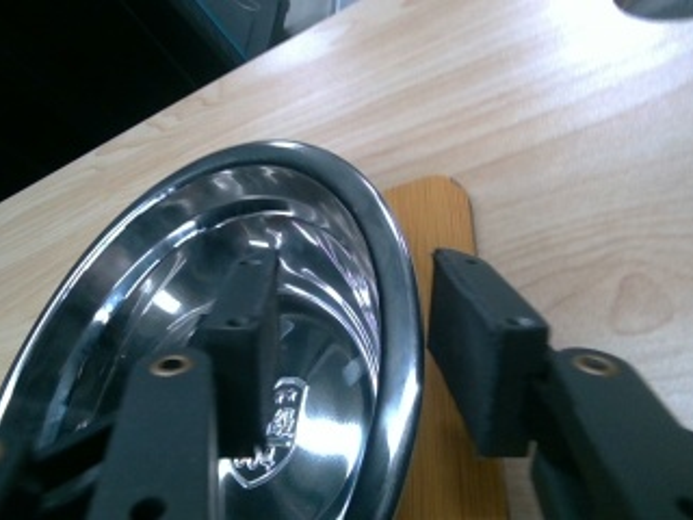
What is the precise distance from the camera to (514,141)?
149 millimetres

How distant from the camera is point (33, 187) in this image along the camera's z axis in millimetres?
369

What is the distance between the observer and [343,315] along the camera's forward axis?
127 mm

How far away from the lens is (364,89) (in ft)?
0.663

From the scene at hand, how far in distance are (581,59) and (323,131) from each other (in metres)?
0.098

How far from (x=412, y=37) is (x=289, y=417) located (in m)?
0.161

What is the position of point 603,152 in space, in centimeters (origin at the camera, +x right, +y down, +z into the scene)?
(7.0, -2.9, 13.2)

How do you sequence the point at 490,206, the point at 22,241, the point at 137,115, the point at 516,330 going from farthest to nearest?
the point at 137,115 → the point at 22,241 → the point at 490,206 → the point at 516,330

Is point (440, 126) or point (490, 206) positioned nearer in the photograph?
point (490, 206)

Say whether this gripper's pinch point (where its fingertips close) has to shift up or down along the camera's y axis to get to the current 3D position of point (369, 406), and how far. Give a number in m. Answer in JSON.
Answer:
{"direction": "down", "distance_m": 0.027}

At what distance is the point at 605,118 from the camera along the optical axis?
0.137 metres

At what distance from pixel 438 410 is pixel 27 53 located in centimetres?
121.0

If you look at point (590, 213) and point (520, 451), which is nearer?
point (520, 451)

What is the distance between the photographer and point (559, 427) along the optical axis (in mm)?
66

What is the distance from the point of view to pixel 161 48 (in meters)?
1.057

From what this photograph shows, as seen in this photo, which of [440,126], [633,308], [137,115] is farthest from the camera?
[137,115]

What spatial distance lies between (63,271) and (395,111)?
0.214 metres

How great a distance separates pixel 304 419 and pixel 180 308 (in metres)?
0.060

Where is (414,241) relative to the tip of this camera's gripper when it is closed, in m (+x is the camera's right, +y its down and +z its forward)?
(0.019, -0.012, 0.032)

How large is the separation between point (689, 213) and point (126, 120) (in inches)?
49.80

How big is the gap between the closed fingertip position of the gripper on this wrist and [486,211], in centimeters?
5.3

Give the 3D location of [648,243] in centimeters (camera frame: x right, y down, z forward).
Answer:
(7.1, -0.4, 11.5)

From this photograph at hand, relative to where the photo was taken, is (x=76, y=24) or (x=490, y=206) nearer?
(x=490, y=206)

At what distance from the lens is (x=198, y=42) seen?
111.4 cm

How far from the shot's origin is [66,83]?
1039mm

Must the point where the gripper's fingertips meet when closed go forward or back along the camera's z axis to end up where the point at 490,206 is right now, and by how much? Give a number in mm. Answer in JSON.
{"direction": "forward", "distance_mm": 29}

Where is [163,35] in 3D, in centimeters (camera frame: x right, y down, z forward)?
(-42.2, -51.7, 105.5)
